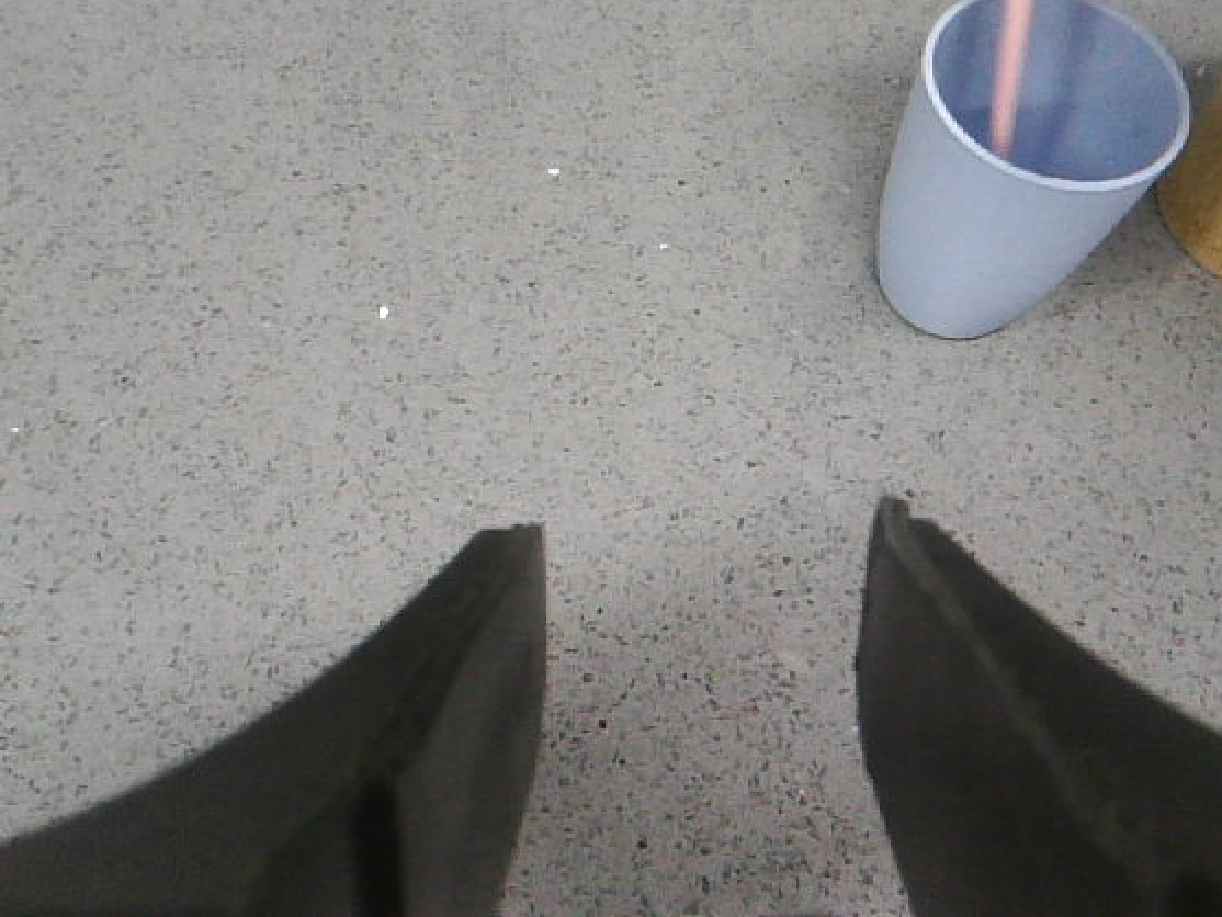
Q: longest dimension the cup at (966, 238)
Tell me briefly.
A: 4.5 inches or so.
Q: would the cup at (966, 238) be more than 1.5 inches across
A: Yes.
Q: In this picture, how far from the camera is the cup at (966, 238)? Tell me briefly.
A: Maybe 12.7 inches.
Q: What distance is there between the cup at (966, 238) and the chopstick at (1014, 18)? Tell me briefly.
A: Around 2.5 inches.
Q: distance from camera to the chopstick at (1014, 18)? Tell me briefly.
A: Estimated at 12.3 inches.
